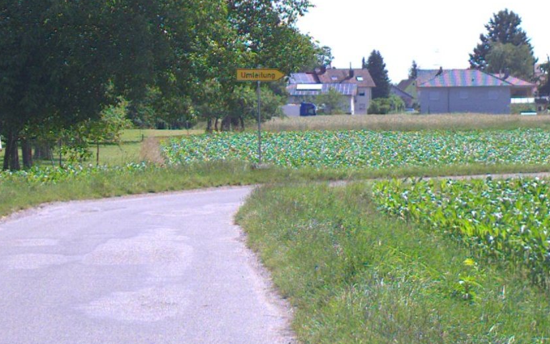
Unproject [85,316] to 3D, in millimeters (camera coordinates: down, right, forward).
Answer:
(1087, -1434, 17130)

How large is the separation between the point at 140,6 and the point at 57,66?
3398mm

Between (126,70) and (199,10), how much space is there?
9.85 ft

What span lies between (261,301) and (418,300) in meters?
3.44

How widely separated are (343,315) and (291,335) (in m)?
0.39

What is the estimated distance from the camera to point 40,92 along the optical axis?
66.1 m

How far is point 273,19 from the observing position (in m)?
73.1

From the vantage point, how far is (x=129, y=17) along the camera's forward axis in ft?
210

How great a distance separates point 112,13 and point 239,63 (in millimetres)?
5223

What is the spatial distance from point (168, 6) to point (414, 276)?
1890 inches

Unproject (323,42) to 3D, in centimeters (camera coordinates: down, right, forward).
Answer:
(-410, 156, 7208)

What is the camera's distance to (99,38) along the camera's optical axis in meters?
64.3

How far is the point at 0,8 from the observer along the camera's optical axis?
6417 centimetres

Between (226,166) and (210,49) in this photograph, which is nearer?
(226,166)

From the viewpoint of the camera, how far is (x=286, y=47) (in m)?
71.8

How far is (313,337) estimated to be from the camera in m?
15.8

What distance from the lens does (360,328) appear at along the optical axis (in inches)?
583

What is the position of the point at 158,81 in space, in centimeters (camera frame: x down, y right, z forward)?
(-261, -338, 6570)

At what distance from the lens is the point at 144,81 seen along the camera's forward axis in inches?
2684
